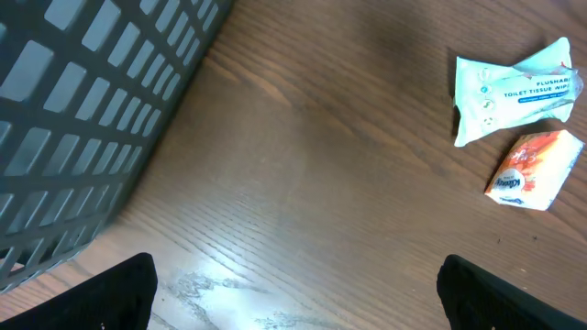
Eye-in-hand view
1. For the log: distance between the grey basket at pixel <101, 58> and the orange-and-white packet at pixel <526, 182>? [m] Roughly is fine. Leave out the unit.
0.34
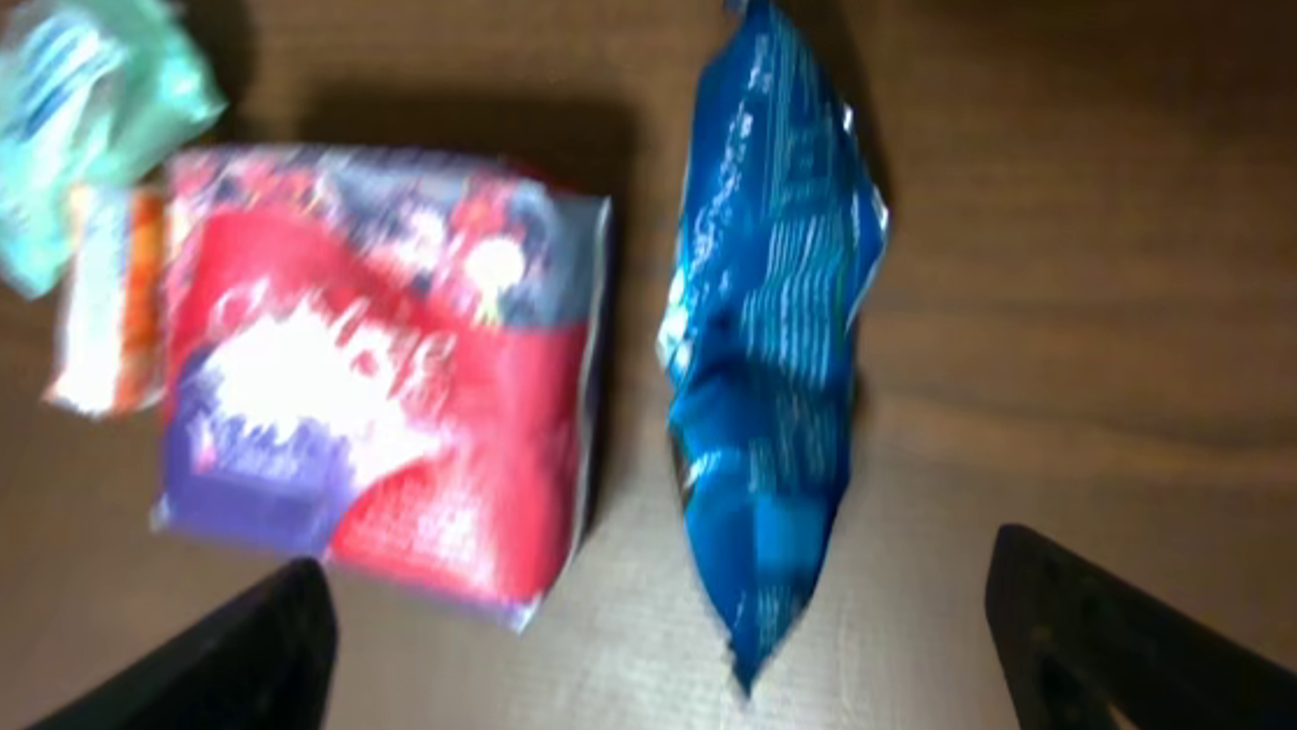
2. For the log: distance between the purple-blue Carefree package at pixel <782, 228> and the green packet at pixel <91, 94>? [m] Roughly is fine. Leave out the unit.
0.22
